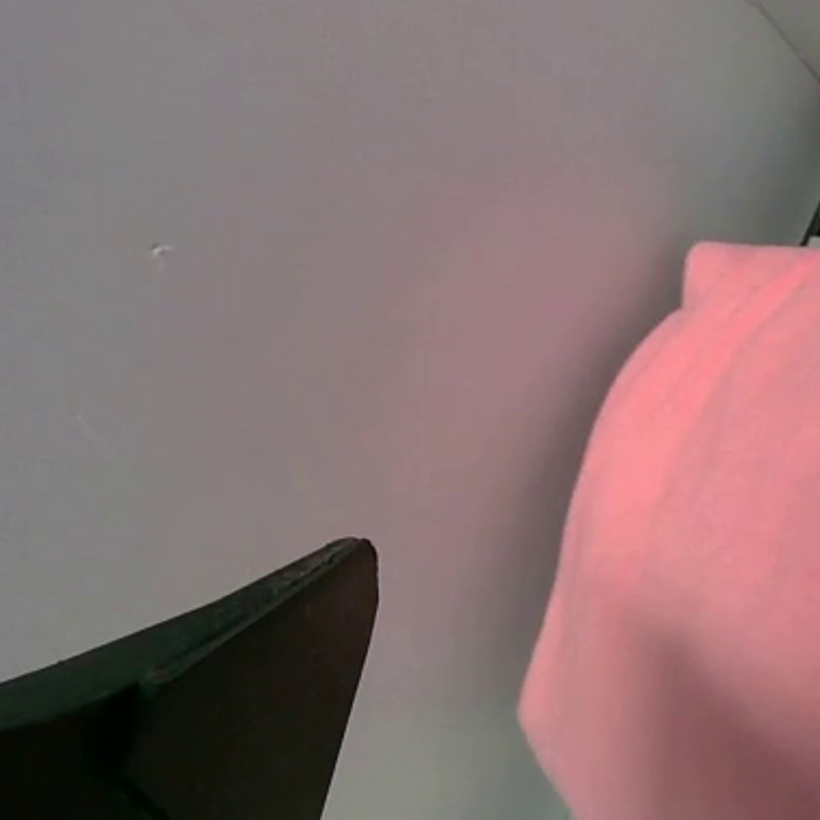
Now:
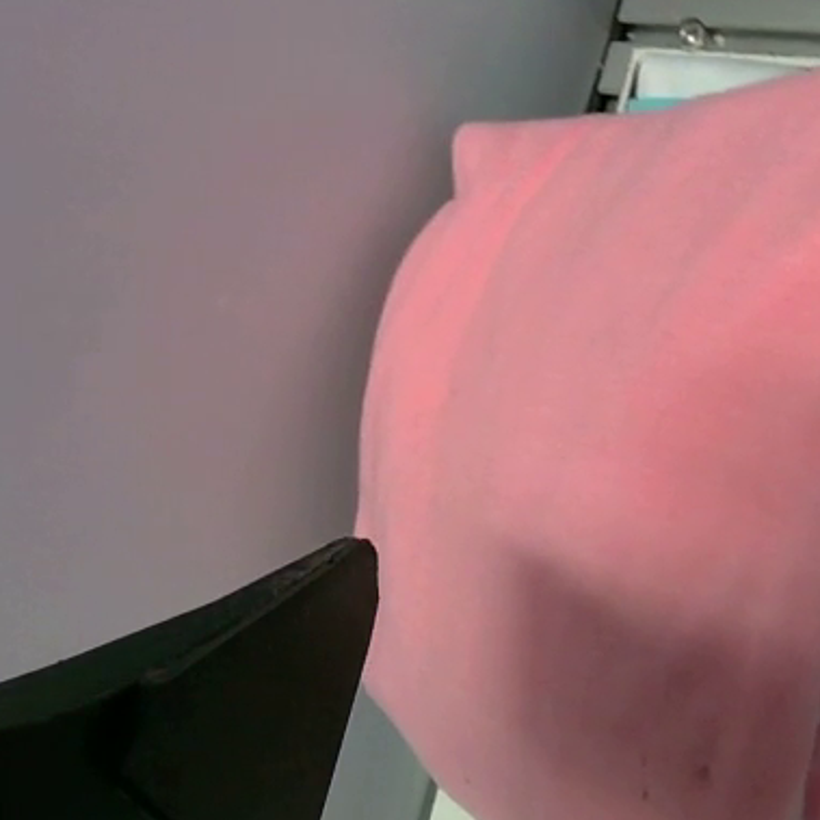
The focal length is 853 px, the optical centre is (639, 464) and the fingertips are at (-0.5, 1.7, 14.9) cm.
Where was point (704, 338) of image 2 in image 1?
out of view
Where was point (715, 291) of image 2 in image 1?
out of view
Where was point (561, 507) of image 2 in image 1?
[775, 624]
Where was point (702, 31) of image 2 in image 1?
out of view
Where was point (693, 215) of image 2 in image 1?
out of view
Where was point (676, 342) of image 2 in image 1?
out of view
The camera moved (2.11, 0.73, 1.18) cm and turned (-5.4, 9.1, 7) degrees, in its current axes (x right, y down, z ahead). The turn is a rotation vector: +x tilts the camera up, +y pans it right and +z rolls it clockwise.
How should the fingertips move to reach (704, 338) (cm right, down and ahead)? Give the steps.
Same point in image 1: out of view, so can't triangulate
Depth by eye: about 19.5 cm
Right of the camera = (x - centre x) * depth / focal length = (704 - 639) * 19.5 / 853 = 1.5 cm
Down from the camera = (y - centre y) * depth / focal length = (338 - 464) * 19.5 / 853 = -2.9 cm
Offset = (right, down, depth) - fingertips = (1.5, -2.9, 19.5) - (-0.5, 1.7, 14.9) = (2.0, -4.6, 4.6) cm
Between the fingers? no
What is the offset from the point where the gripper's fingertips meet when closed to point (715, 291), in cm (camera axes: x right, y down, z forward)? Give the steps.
Same point in image 1: out of view, so can't triangulate
Depth by eye: about 19.7 cm
Right of the camera = (x - centre x) * depth / focal length = (715 - 639) * 19.7 / 853 = 1.8 cm
Down from the camera = (y - centre y) * depth / focal length = (291 - 464) * 19.7 / 853 = -4.0 cm
Offset = (right, down, depth) - fingertips = (1.8, -4.0, 19.7) - (-0.5, 1.7, 14.9) = (2.3, -5.7, 4.8) cm
Between the fingers? no
